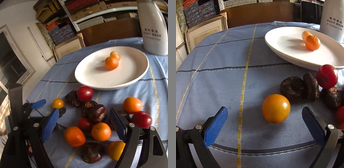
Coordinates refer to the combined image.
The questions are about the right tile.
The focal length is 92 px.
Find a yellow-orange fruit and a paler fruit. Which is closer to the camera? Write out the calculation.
Yellow-orange fruit: at (276, 108), depth: about 10.2 cm
Paler fruit: at (305, 34), depth: about 23.1 cm
Depths: 10.2 < 23.1
Closer to the camera: yellow-orange fruit
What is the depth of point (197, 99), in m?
0.149
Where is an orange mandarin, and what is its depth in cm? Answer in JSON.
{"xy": [312, 42], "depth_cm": 19.8}
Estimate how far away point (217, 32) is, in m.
0.435
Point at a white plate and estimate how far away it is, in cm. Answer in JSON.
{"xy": [333, 57], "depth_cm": 20.8}
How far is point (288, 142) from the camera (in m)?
0.099
